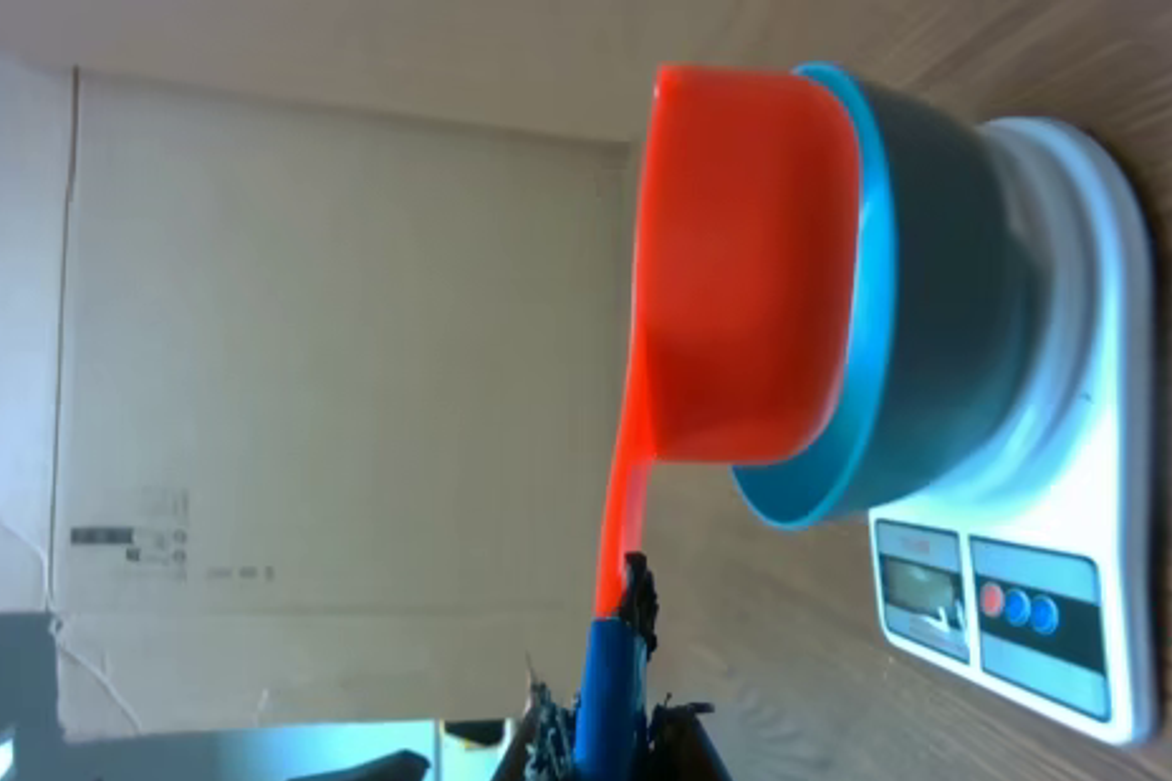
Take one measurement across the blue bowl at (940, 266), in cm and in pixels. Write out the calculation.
Actual size ≈ 12.8 cm
Opposite edges: (864, 509), (928, 107)
Size in pixels = √((928 − 864)² + (509 − 107)²) = 407 px
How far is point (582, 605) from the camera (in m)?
1.126
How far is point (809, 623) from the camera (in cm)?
51.5
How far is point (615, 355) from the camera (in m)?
1.108
